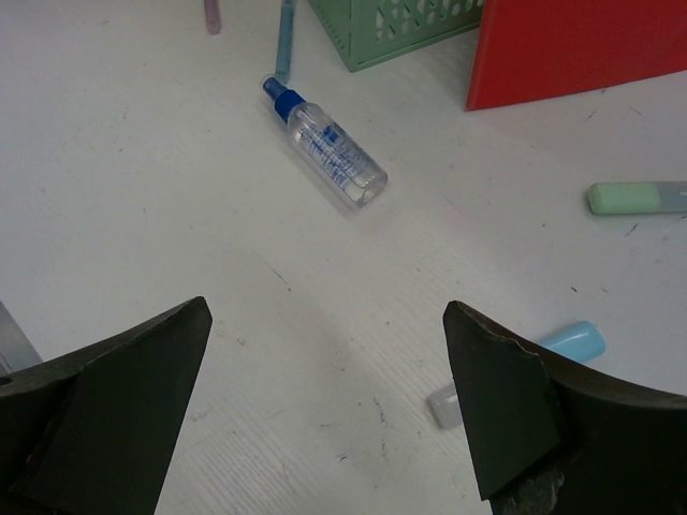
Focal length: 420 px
Q1. What's the distance from my viewpoint to the light blue highlighter near x=564, y=343?
A1. About 267 mm.

Q2. Which is the more distant of the spot at pixel x=286, y=56 and the spot at pixel x=558, y=383?
A2. The spot at pixel x=286, y=56.

Q3. How far does the camera sit from the spot at pixel x=595, y=465?
A3. About 64 mm.

Q4. Depth of the spot at pixel x=581, y=158 from the viewer?
A4. About 331 mm.

Q5. Depth to the spot at pixel x=146, y=168, please.
A5. About 332 mm.

